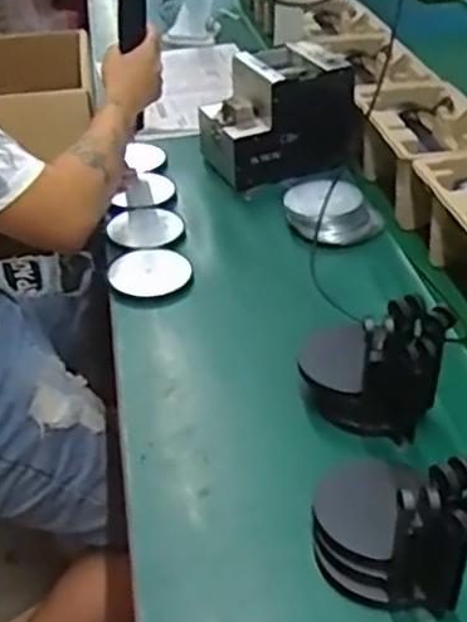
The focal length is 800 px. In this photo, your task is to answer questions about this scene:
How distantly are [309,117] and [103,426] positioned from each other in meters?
0.493

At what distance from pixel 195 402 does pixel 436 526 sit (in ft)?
0.959

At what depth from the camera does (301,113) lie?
107.0 centimetres

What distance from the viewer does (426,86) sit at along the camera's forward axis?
112.1cm

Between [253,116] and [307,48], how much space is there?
4.82 inches

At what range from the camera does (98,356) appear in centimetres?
119.8

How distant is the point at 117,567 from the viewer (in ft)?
3.507

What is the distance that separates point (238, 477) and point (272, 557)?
0.247ft

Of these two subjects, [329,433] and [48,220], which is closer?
[329,433]

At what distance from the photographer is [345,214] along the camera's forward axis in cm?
97.3

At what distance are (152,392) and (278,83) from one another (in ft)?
1.611

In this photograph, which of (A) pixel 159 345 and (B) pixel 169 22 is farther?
(B) pixel 169 22

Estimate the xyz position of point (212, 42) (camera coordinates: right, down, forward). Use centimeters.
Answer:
(-4.5, -55.3, 162.7)

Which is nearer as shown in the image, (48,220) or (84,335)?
(48,220)

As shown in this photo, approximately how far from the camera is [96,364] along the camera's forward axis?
3.925 ft

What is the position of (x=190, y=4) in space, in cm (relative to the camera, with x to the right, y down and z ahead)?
(-8.5, -60.8, 156.6)

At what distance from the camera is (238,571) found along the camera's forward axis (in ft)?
2.037

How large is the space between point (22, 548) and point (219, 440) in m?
0.949

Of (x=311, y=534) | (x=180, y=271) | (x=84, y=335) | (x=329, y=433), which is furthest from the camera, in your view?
(x=84, y=335)

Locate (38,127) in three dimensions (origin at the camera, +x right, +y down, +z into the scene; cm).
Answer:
(-33.3, -31.2, 133.7)

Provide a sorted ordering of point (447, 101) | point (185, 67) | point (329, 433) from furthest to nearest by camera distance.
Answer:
1. point (185, 67)
2. point (447, 101)
3. point (329, 433)

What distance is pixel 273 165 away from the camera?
1.084 m

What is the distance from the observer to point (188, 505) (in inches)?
25.81
